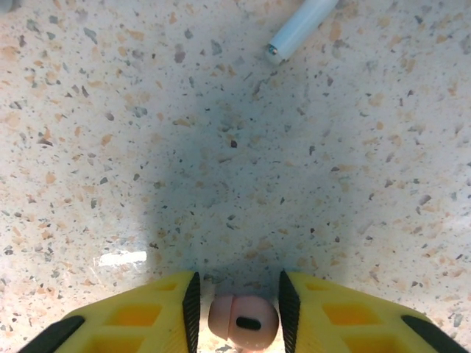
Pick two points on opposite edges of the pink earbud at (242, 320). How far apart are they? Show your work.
Physical size ~ 2.1 cm
Edge pixels: (209, 312), (277, 329)
Size in the image = sqrt((277 - 209)**2 + (329 - 312)**2) = 70 px
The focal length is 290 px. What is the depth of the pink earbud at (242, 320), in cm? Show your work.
Distance from the camera = focal length * physical size / size in the image = 290 * 2.1 / 70 = 8.7 cm
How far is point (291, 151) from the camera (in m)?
0.081
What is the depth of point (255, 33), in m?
0.073
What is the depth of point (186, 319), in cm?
7.2
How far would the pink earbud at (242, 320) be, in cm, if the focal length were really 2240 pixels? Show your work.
Distance from the camera = focal length * physical size / size in the image = 2240 * 2.1 / 70 = 67.2 cm
